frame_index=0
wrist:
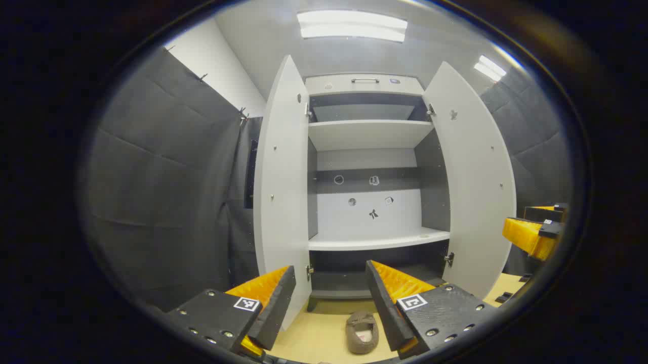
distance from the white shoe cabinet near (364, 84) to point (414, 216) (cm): 72.7
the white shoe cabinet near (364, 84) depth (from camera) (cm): 57.1
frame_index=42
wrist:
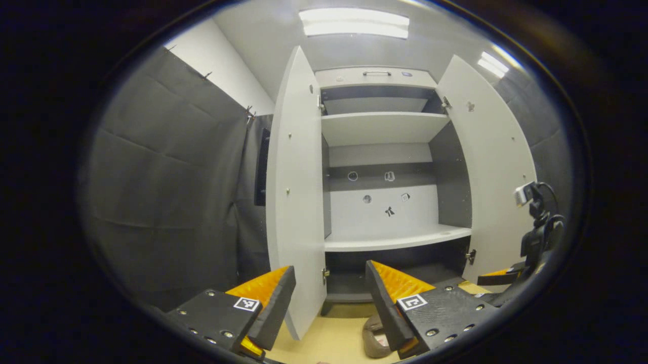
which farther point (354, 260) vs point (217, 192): point (217, 192)
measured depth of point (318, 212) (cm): 38.0
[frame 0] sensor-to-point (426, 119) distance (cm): 51.7
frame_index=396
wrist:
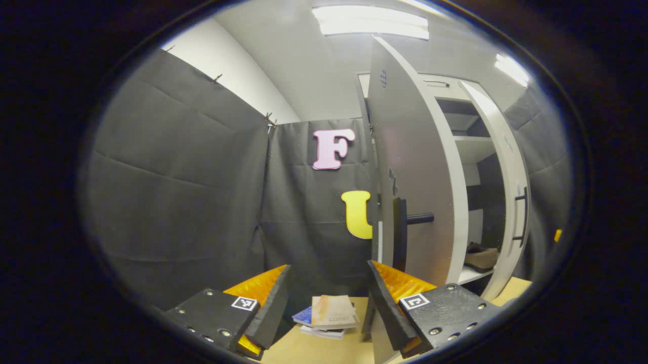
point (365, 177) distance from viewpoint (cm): 92.1
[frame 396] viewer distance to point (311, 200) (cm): 92.8
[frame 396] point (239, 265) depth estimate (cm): 67.7
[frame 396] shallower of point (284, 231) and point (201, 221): point (201, 221)
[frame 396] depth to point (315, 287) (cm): 81.3
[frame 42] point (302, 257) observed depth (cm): 25.1
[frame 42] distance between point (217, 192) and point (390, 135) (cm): 104.6
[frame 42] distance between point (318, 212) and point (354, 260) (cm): 33.3
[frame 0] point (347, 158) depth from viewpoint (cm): 76.4
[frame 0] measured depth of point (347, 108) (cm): 65.8
